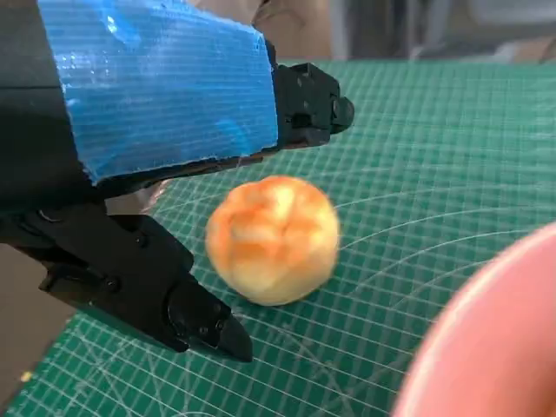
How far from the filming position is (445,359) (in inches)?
3.70

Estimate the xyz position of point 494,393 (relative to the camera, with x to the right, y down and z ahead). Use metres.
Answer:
(0.076, 0.064, 0.118)

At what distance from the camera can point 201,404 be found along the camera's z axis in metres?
0.18

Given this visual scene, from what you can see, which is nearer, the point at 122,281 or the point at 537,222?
the point at 122,281

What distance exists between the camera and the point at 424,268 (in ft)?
0.64

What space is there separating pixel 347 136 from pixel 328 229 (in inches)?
4.57

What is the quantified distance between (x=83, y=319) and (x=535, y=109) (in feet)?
1.15

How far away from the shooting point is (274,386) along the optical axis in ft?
0.58

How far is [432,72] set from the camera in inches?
11.77

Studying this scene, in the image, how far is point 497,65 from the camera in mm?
282

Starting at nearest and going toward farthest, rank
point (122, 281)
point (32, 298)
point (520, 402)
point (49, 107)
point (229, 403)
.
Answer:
point (49, 107), point (122, 281), point (520, 402), point (229, 403), point (32, 298)

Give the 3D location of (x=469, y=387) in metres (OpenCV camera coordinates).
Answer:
(0.061, 0.056, 0.107)

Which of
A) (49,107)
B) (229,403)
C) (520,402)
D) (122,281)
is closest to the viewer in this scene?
(49,107)

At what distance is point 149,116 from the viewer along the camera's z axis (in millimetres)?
61

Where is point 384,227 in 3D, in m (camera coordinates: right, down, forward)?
(0.069, 0.011, 0.218)

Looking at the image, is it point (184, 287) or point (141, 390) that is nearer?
point (184, 287)

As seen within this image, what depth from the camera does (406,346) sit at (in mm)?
173

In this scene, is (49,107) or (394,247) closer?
(49,107)

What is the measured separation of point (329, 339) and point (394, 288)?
0.05 m

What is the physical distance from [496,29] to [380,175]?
2.306 feet

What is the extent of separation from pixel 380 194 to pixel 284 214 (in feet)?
0.27

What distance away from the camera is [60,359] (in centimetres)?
21.3

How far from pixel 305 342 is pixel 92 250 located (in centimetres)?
14.1
